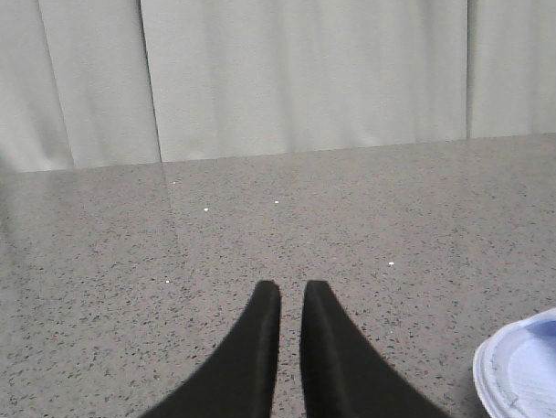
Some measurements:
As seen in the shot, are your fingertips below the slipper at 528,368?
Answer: No
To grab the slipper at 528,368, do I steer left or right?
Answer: Right
